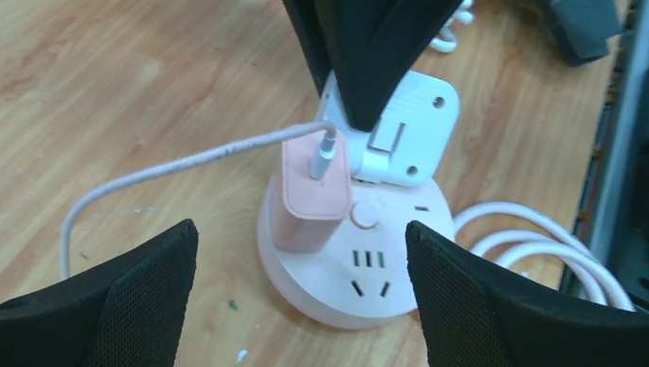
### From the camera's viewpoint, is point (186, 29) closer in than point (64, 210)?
No.

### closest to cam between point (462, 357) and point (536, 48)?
Point (462, 357).

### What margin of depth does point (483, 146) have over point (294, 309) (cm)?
Around 6.0cm.

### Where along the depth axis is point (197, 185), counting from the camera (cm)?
Around 24.6cm.

